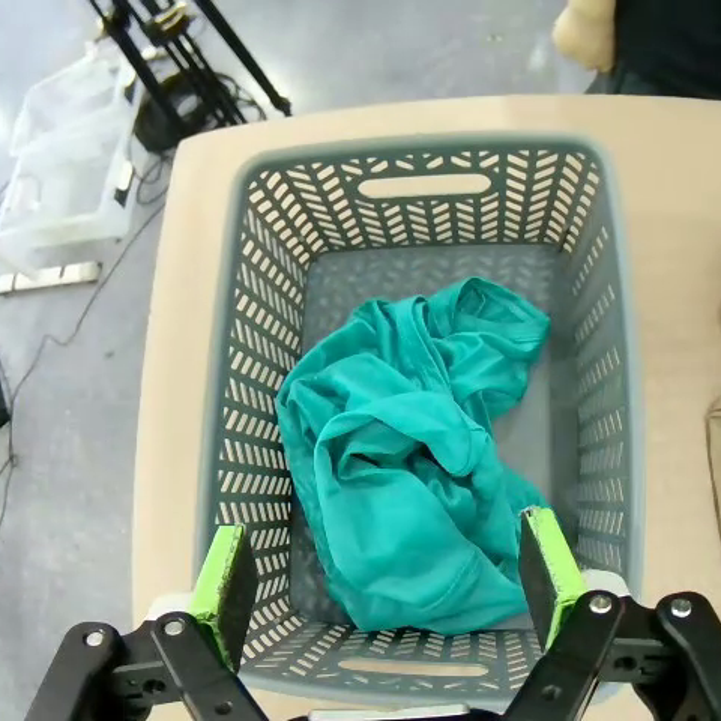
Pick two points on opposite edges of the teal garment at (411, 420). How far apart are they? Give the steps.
Real span ≈ 20.5 cm
Endpoints: (410, 625), (412, 297)
Span in the image = √((412 − 410)² + (625 − 297)²) = 328 px
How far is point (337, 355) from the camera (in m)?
0.364
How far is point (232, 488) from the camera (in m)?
0.295
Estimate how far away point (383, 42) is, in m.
1.541
